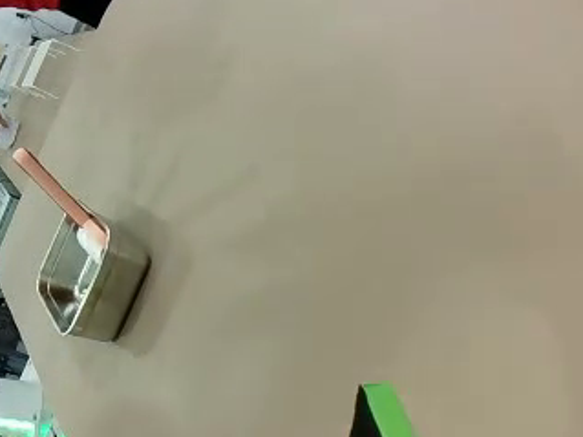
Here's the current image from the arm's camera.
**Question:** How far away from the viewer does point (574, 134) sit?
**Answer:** 13.8 in

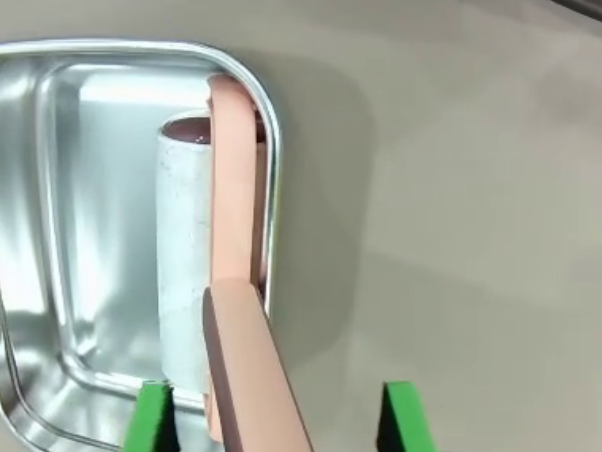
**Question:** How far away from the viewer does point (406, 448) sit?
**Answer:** 4.4 in

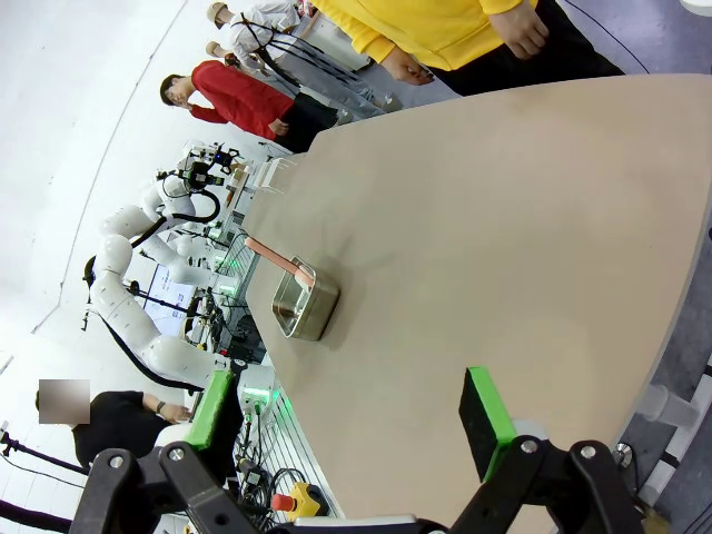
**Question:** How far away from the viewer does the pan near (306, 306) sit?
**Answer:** 26.0 in

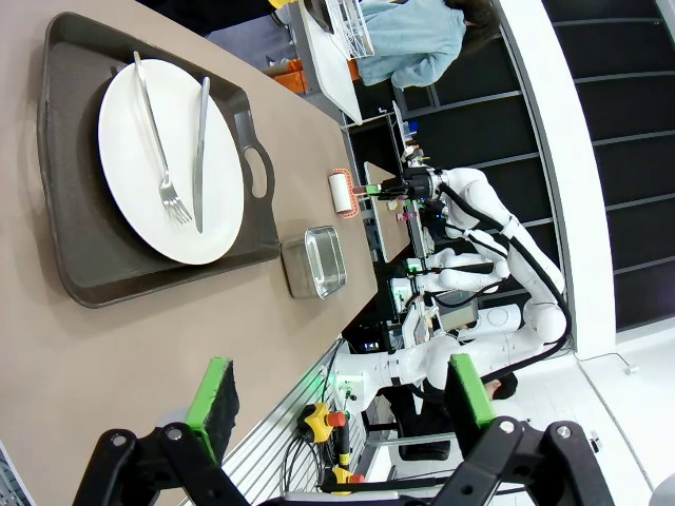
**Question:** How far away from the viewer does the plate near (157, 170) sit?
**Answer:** 15.2 in

